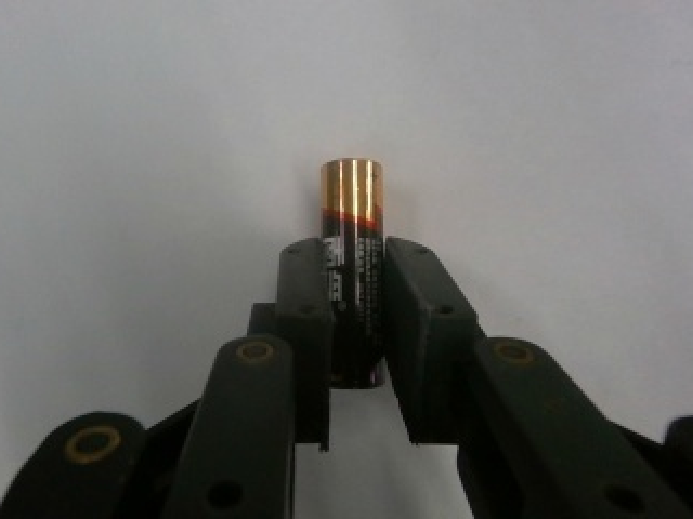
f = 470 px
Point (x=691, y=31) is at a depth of 132 mm.
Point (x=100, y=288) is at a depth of 117 mm.
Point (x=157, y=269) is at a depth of 118 mm.
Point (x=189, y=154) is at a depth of 124 mm.
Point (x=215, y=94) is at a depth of 128 mm.
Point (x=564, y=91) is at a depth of 129 mm.
